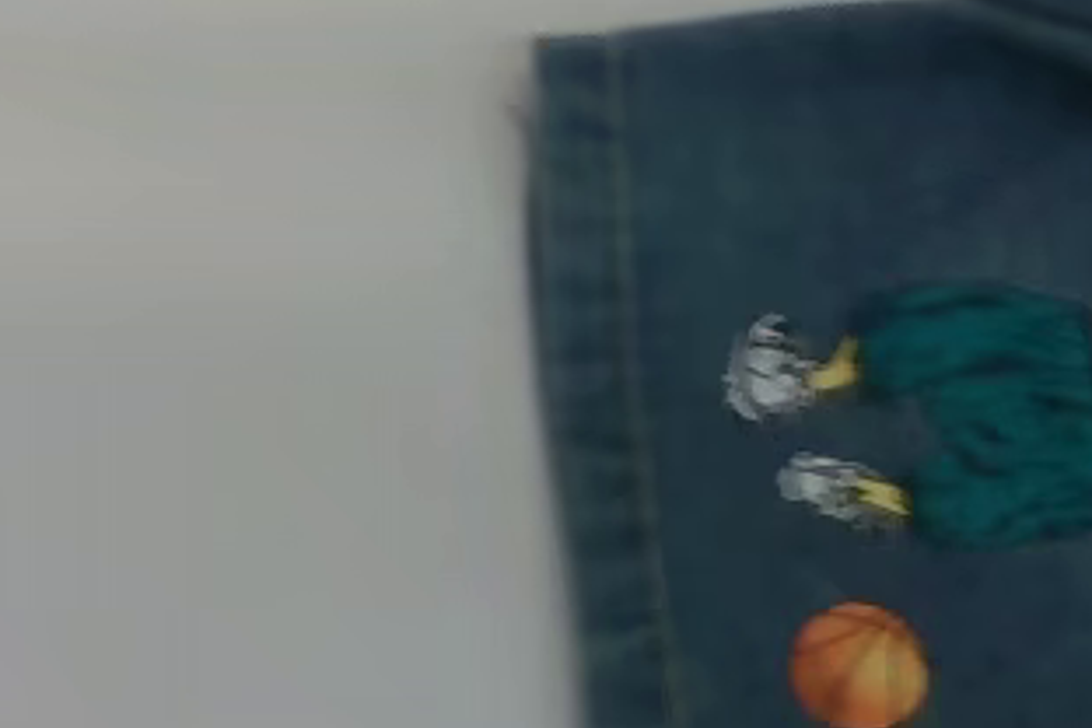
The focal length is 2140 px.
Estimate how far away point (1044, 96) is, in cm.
44.4
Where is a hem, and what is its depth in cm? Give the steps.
Location: (579, 201)
Edges: (553, 476), (654, 465)
Apparent size = sqrt((654 - 553)^2 + (476 - 465)^2) = 102 px
True size: about 1.9 cm
Depth = focal length * true size / apparent size = 2140 * 1.9 / 102 = 39.9 cm
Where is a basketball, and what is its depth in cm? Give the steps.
Location: (859, 666)
Edges: (792, 668), (925, 668)
Apparent size = 925 - 792 = 133 px
True size: about 2.4 cm
Depth = focal length * true size / apparent size = 2140 * 2.4 / 133 = 38.6 cm
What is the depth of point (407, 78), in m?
0.44
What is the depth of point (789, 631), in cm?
39.0
